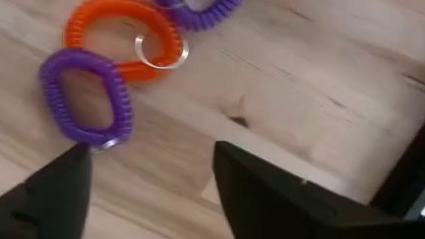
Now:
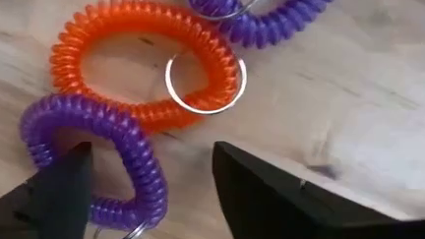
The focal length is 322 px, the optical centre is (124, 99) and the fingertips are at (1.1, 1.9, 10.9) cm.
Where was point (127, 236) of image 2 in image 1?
[101, 146]
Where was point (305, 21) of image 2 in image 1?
[223, 16]
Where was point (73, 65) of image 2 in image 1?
[79, 32]
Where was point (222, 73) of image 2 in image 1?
[172, 44]
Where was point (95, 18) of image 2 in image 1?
[96, 4]
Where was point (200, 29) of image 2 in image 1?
[160, 16]
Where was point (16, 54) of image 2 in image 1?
[41, 25]
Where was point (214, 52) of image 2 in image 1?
[168, 31]
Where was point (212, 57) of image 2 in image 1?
[166, 34]
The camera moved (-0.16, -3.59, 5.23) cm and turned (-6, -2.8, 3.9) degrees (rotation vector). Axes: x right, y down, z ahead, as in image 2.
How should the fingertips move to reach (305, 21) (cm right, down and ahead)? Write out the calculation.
Match in image 1: (223, 16)
Lens distortion: small
Corrected for the turn = (223, 16) rotated by (6, 2.8, -3.9) degrees = (237, -30)
Disparity in x = 237 - 305 = -68 px
Pixels from centre = 237 - 124 = 113 px
Depth = (focal length * move right - pixels from centre * move ahead) / disparity = (322 * (-0.16) - 113 * 5.23) / (-68) = (-51.52 - 590.99) / (-68) = -642.51 / (-68) = 9.4 cm
Right of the camera = (x - centre x) * depth / focal length = (305 - 124) * 9.4 / 322 = 5.3 cm
Down from the camera = (y - centre y) * depth / focal length = (21 - 99) * 9.4 / 322 = -2.3 cm
From the fingertips = (right, down, depth) - fingertips = (5.3, -2.3, 9.4) - (1.1, 1.9, 10.9) = (4.2, -4.2, -1.5) cm
Is that point where the fingertips would close? no
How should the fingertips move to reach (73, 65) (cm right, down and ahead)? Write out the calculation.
Match in image 1: (79, 32)
Lens distortion: small
Corrected for the turn = (79, 32) rotated by (6, 2.8, -3.9) degrees = (88, -1)
Disparity in y = -1 - 65 = -66 px
Pixels from centre = -1 - 99 = -100 px
Depth = (focal length * move down - pixels from centre * move ahead) / disparity = (322 * (-3.59) - (-100) * 5.23) / (-66) = (-1155.98 - (-523)) / (-66) = -632.98 / (-66) = 9.6 cm
Right of the camera = (x - centre x) * depth / focal length = (73 - 124) * 9.6 / 322 = -1.5 cm
Down from the camera = (y - centre y) * depth / focal length = (65 - 99) * 9.6 / 322 = -1.0 cm
From the fingertips = (right, down, depth) - fingertips = (-1.5, -1.0, 9.6) - (1.1, 1.9, 10.9) = (-2.6, -2.9, -1.3) cm
Is that point where the fingertips would close? no
